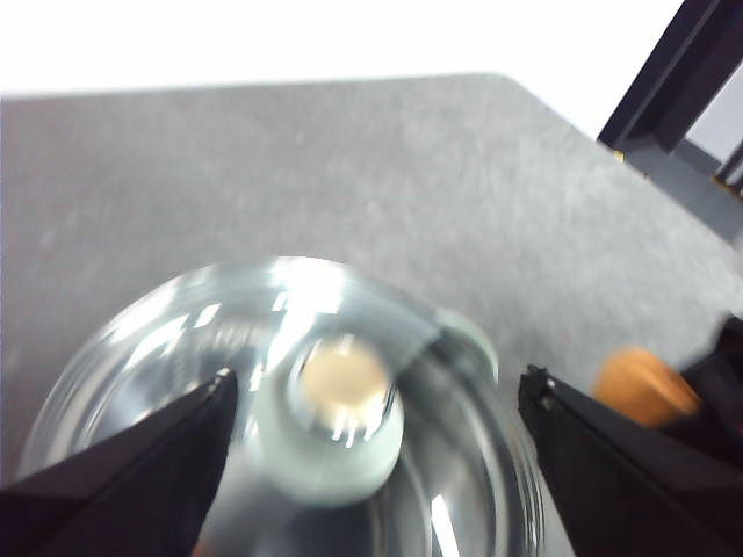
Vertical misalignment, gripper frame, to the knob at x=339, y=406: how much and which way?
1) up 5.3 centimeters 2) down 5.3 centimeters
2) down 5.3 centimeters
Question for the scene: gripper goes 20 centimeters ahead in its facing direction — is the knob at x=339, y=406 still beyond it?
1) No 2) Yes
1) No
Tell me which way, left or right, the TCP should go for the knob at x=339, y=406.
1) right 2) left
2) left
